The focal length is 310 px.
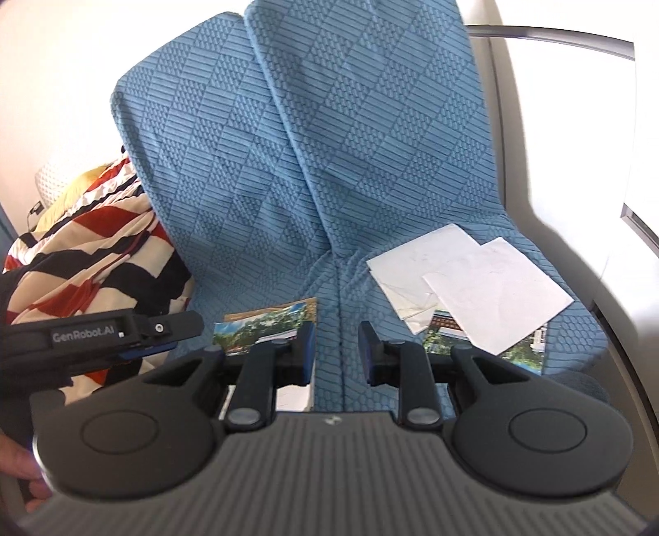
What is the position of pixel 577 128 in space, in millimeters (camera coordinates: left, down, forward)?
(-363, -195, 318)

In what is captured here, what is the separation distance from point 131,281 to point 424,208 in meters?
0.600

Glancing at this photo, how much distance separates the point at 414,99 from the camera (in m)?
0.425

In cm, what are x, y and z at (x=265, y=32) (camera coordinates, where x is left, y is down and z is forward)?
(10.4, -33.9, 35.7)

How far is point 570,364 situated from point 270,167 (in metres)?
0.546

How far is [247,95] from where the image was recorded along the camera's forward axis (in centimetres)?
43.2

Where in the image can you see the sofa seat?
[330,338]

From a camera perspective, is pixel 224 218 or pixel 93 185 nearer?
pixel 224 218

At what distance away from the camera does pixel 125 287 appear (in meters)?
0.513

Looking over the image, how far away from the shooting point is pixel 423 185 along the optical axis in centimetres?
50.7

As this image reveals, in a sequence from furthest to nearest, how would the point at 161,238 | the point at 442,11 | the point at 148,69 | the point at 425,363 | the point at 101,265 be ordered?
the point at 161,238
the point at 101,265
the point at 148,69
the point at 442,11
the point at 425,363

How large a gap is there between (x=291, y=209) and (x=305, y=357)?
48.2 cm

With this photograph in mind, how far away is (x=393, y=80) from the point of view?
0.409 metres

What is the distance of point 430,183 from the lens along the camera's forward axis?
505mm

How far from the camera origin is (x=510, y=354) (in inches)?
12.81

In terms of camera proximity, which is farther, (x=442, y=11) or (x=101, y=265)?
(x=101, y=265)

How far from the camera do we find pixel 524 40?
1.083 feet

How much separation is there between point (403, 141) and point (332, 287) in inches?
11.06
